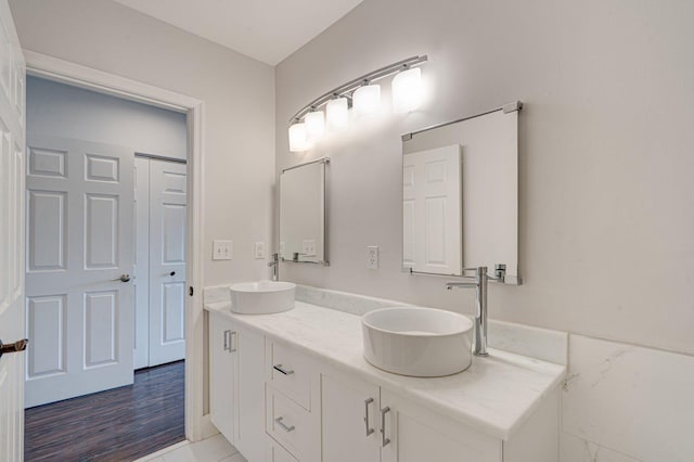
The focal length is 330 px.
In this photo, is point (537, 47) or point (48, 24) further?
point (48, 24)

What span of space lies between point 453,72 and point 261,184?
141 cm

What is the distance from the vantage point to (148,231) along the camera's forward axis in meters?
2.93

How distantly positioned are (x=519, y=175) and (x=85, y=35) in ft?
6.80

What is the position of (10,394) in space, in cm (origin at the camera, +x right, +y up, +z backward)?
(-111, -54, -109)

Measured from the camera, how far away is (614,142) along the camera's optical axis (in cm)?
95

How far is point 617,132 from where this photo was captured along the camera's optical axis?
3.11 feet

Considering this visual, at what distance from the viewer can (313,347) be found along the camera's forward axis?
3.94ft

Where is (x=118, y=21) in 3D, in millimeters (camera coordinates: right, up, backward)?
(-1175, 1080, -1700)

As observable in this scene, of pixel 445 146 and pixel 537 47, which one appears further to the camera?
pixel 445 146

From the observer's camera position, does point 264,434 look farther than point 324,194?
No

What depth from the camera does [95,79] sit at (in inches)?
64.1

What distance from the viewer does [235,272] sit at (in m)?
2.11

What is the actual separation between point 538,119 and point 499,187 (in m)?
0.25

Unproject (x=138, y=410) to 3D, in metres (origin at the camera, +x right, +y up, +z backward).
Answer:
(-1.42, -1.22, -2.24)

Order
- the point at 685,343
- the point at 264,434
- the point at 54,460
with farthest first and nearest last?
the point at 54,460
the point at 264,434
the point at 685,343

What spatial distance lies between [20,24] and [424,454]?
2304 mm

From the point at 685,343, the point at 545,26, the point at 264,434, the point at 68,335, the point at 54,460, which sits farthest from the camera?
the point at 68,335

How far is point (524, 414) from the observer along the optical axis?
0.77 m

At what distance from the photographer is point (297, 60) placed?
2125 millimetres

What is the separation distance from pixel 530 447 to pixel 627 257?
1.92 ft

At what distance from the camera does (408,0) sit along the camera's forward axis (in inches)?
58.6

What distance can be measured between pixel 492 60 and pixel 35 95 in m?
3.02
